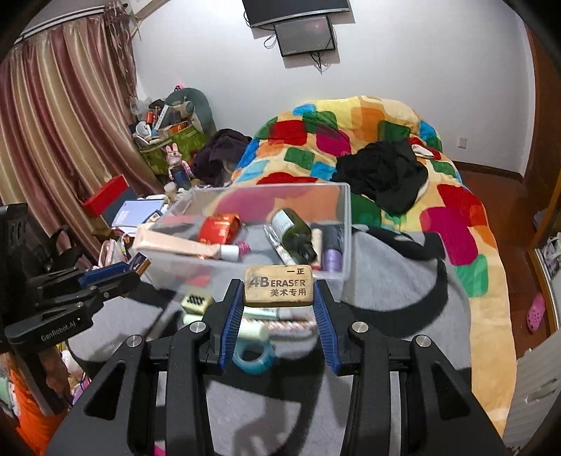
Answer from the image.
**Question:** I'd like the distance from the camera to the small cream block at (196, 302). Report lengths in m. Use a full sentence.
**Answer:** The small cream block at (196, 302) sits 0.229 m from the camera.

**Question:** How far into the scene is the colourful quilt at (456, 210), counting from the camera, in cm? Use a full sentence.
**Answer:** From the lens, the colourful quilt at (456, 210) is about 41.2 cm away.

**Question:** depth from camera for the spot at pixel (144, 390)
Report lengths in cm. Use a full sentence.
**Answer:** From the viewpoint of this photo, the spot at pixel (144, 390) is 4.8 cm away.

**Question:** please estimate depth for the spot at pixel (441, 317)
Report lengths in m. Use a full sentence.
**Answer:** Measured from the camera, the spot at pixel (441, 317) is 0.165 m away.

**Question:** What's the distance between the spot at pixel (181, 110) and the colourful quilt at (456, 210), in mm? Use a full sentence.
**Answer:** The vector from the spot at pixel (181, 110) to the colourful quilt at (456, 210) has a length of 1982 mm.

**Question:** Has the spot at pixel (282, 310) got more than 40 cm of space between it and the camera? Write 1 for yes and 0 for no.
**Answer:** 0

